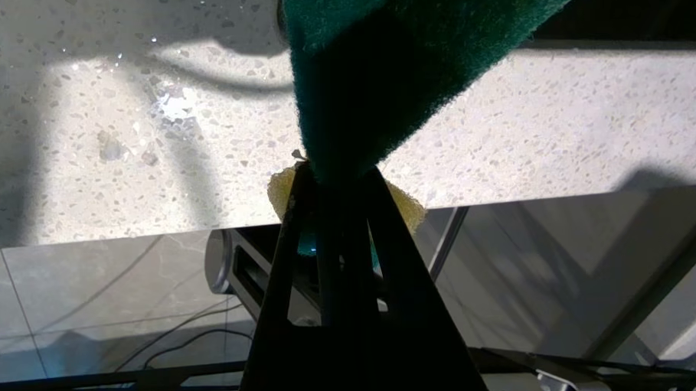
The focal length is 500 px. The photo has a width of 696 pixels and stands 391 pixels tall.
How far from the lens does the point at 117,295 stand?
1402 mm

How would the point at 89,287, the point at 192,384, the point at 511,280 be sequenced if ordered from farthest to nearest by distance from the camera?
1. the point at 89,287
2. the point at 511,280
3. the point at 192,384

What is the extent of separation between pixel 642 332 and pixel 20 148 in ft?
2.205

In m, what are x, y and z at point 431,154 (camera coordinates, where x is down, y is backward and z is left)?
(-0.022, -0.273, -0.043)

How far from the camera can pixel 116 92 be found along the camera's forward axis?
0.626ft

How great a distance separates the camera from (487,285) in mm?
887

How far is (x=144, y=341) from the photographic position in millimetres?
1518

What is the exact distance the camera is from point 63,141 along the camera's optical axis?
196mm

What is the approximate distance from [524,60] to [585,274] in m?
0.544

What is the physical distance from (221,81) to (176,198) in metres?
0.065

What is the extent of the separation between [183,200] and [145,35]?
84 millimetres

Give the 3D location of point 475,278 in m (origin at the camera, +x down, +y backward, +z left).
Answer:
(0.148, -0.915, -0.223)

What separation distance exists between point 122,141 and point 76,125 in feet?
0.063

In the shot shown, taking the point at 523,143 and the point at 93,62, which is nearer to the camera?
the point at 93,62

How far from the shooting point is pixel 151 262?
1388mm

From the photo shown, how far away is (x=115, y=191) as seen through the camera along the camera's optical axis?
220 millimetres

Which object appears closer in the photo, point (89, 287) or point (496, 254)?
point (496, 254)

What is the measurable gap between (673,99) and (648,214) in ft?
1.204

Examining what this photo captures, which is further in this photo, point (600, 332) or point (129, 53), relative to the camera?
point (600, 332)

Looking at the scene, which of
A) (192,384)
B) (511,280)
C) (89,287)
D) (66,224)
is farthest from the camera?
(89,287)

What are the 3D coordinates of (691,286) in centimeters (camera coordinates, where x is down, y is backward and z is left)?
(9.8, -57.6, -36.5)

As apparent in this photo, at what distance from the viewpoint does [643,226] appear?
0.633m

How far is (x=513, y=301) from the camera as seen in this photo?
83.5 cm
